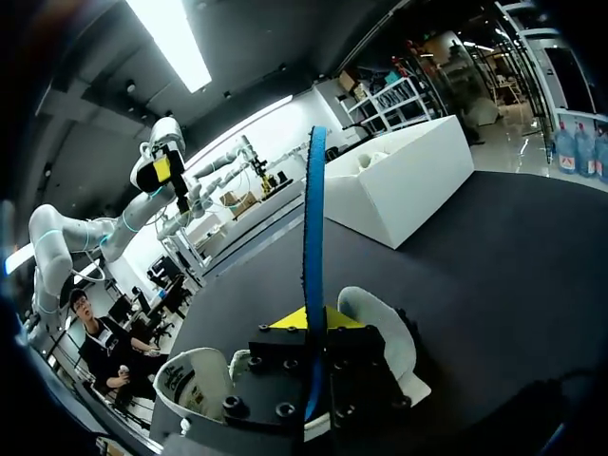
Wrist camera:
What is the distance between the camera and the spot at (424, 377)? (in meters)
The camera is 0.129 m from the spot at (424, 377).

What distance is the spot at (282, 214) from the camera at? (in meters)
The camera is 1.146 m from the spot at (282, 214).

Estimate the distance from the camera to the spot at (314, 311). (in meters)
Close to 0.084 m.

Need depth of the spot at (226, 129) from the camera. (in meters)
It's roughly 3.823 m from the lens.

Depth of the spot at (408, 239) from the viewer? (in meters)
I'd say 0.314 m.

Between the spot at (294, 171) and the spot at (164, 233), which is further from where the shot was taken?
The spot at (294, 171) is further away.

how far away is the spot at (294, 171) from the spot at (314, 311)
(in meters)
That's roughly 4.145 m.

